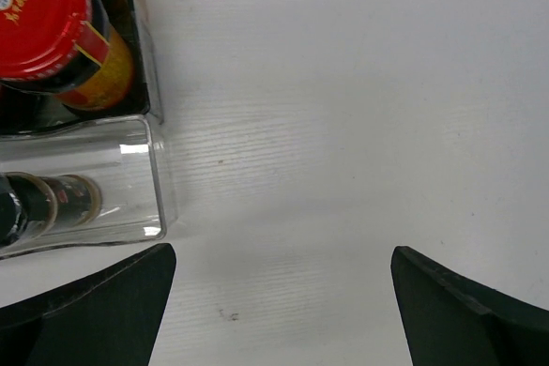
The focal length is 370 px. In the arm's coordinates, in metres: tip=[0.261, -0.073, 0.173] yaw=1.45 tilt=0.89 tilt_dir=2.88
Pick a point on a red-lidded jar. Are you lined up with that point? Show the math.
Red-lidded jar: pixel (47, 26)
Going straight down, the gripper lands at: (257, 228)
Offset right in the picture ≈ -0.097 m
Offset up in the picture ≈ 0.094 m
Picture right, in the arm's axes = (cos(yaw), sin(yaw)) = (cos(1.45), sin(1.45)) = (0.121, 0.993)
Picture up, in the arm's axes = (-sin(yaw), cos(yaw)) = (-0.993, 0.121)
Move = offset right × picture right + offset up × picture up = -0.097 × (0.121, 0.993) + 0.094 × (-0.993, 0.121) = (-0.105, -0.085) m
Target = tip + move = (0.261, -0.073) + (-0.105, -0.085) = (0.156, -0.158) m
Length of the move = √((-0.105)² + (-0.085)²) = 0.135 m
Lined up (within 0.02 m)? 0.135 ≥ 0.02, so no
